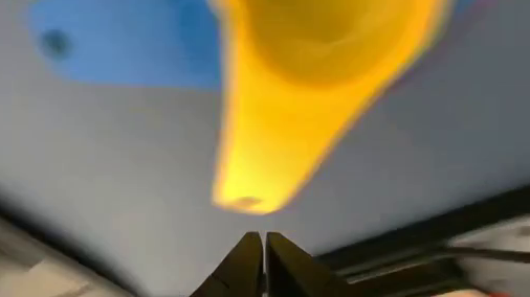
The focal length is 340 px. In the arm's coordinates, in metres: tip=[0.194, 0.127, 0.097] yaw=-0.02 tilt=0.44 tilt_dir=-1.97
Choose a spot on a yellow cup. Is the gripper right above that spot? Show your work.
Yellow cup: pixel (318, 48)
Spot straight below the gripper: (275, 157)
Offset right in the picture ≈ 0.010 m
Offset up in the picture ≈ 0.049 m
Picture right, in the arm's axes = (cos(yaw), sin(yaw)) = (cos(-0.02), sin(-0.02)) = (1.000, -0.020)
Picture up, in the arm's axes = (-sin(yaw), cos(yaw)) = (0.020, 1.000)
Move = offset right × picture right + offset up × picture up = 0.010 × (1.000, -0.020) + 0.049 × (0.020, 1.000) = (0.011, 0.049) m
Target = tip + move = (0.194, 0.127) + (0.011, 0.049) = (0.205, 0.176) m
Length of the move = √(0.011² + 0.049²) = 0.050 m
Lined up (within 0.02 m)? 0.050 ≥ 0.02, so no
